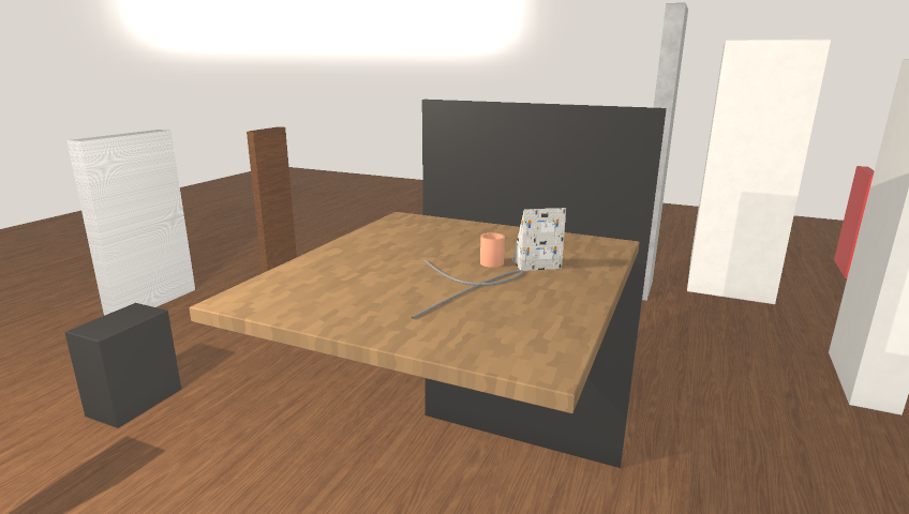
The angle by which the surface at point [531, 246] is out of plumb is 0 degrees.
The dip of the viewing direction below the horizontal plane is 19 degrees.
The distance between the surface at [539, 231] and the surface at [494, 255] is 109 millimeters.
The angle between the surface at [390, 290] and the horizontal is 0 degrees.
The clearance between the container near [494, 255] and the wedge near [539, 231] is 24 millimeters.
